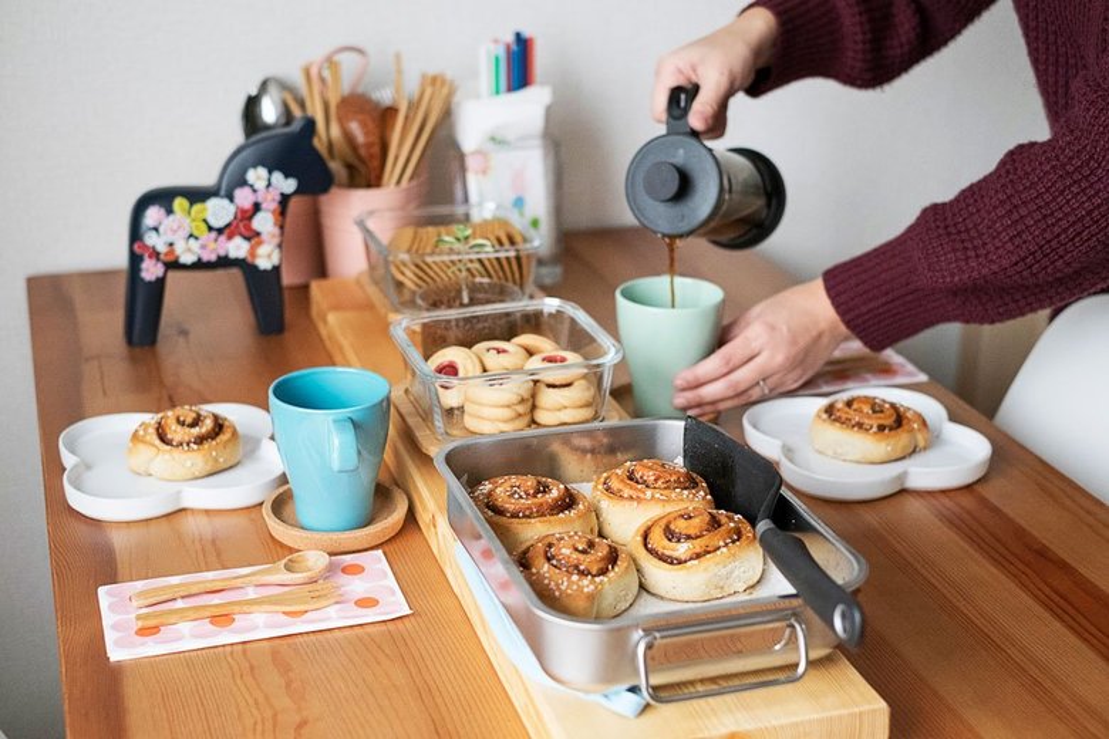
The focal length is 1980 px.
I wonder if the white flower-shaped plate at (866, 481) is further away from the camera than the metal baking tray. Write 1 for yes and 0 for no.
1
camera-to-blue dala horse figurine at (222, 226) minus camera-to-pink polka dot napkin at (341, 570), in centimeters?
It's 42 centimeters farther away.
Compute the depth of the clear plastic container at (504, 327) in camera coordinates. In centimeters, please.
About 159 centimeters from the camera.
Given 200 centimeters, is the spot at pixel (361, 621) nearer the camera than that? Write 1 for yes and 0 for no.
1
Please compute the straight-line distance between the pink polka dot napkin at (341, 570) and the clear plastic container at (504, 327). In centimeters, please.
They're about 30 centimeters apart.
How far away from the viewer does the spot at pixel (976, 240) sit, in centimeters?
Looks like 152 centimeters.
